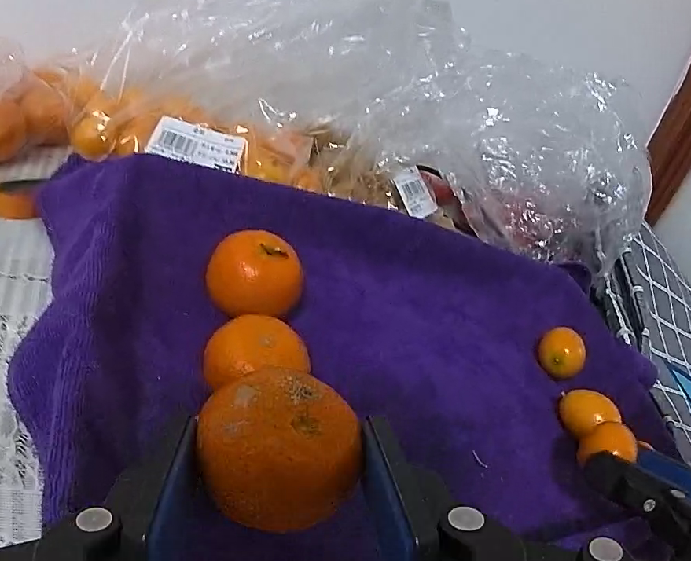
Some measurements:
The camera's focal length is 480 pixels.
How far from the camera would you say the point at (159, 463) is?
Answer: 8.8 centimetres.
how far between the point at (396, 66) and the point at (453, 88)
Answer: 4.9 centimetres.
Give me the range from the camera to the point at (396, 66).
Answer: 35.3 centimetres.
